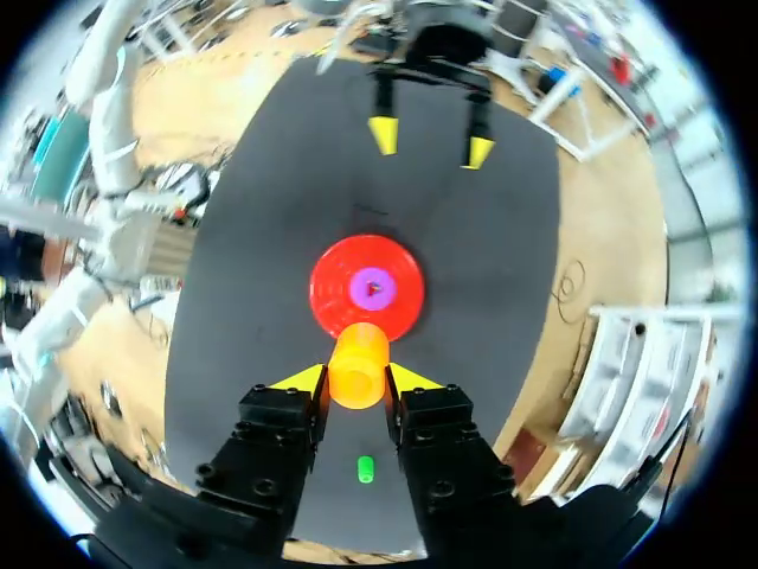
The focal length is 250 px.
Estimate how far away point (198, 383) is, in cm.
37.5
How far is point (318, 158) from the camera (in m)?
0.400
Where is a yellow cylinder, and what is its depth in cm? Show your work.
Location: (359, 360)
Edge pixels: (330, 360), (384, 370)
Size in pixels = √((384 − 330)² + (370 − 360)²) = 55 px
Actual size ≈ 2.5 cm
Depth = focal length × actual size ÷ size in pixels = 250 × 2.5 ÷ 55 = 11.4 cm
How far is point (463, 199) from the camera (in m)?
0.398
